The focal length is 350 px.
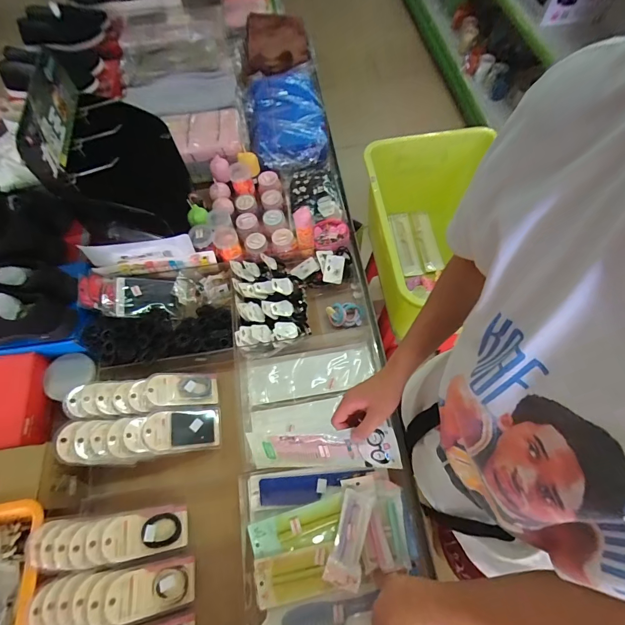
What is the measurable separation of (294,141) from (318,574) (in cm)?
103.3

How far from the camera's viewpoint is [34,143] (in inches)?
24.14

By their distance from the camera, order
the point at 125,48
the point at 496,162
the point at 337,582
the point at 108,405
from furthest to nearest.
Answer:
the point at 125,48 > the point at 108,405 > the point at 337,582 > the point at 496,162

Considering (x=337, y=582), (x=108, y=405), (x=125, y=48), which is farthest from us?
(x=125, y=48)

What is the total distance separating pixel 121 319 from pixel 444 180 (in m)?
1.113

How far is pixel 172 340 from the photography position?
756mm

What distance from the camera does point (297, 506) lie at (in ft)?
2.141

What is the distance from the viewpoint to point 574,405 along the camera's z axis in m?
0.239

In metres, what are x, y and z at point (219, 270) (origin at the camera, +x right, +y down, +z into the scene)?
(-0.241, -0.109, 0.921)

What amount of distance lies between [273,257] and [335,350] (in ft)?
0.941

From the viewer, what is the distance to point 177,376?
740mm

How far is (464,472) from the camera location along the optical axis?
1.349ft

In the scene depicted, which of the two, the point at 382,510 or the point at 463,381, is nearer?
the point at 463,381

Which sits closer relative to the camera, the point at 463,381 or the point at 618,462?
the point at 618,462

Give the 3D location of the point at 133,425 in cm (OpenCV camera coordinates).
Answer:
(-33.9, 21.5, 67.0)

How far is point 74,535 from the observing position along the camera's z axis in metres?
0.566

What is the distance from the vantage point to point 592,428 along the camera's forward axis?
23.1 centimetres

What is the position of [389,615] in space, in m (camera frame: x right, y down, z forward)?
(0.109, 0.430, 0.502)

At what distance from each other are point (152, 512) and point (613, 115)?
784 millimetres

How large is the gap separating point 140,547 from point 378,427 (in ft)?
1.473

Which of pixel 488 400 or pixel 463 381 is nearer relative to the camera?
pixel 488 400

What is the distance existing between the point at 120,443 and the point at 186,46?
125.2cm

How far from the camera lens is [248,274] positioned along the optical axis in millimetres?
859
